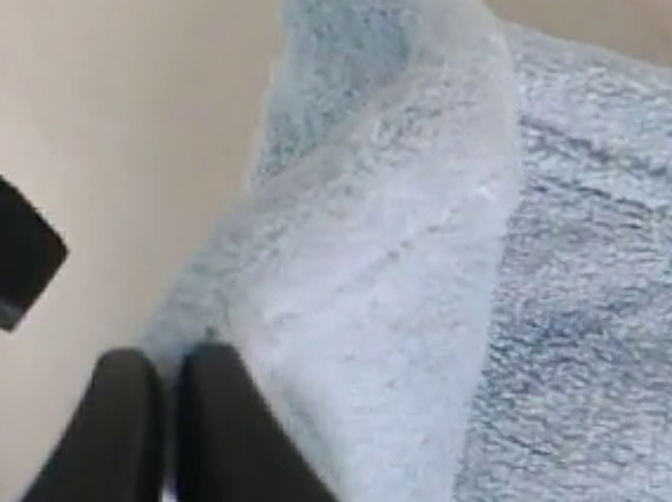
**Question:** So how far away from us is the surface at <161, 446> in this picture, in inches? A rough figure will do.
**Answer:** 4

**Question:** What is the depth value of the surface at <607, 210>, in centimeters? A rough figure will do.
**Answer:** 21

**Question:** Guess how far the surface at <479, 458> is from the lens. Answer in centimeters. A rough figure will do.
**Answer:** 23

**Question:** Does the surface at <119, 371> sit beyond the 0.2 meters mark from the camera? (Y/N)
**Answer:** N

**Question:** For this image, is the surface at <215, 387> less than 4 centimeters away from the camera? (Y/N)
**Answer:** N

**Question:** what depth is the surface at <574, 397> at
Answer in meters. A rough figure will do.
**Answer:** 0.22

